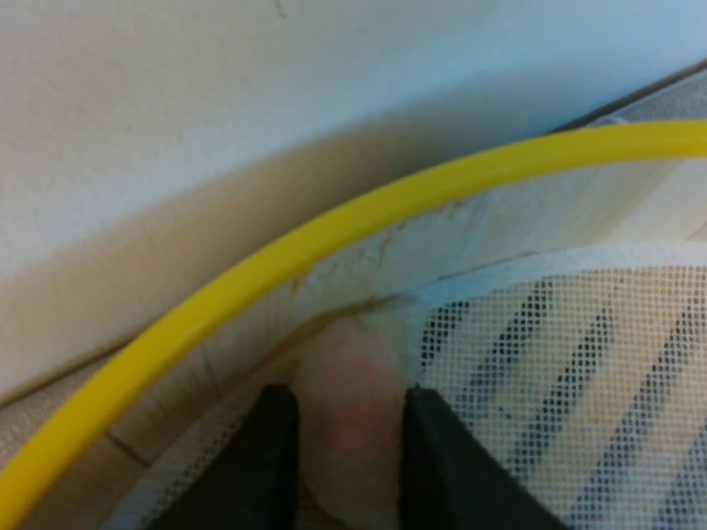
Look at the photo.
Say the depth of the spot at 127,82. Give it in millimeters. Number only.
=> 97
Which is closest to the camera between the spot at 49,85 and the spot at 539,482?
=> spot at 49,85
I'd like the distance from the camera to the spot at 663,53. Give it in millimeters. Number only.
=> 188
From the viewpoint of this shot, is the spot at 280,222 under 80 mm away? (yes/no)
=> no
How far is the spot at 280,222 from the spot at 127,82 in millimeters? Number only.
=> 53
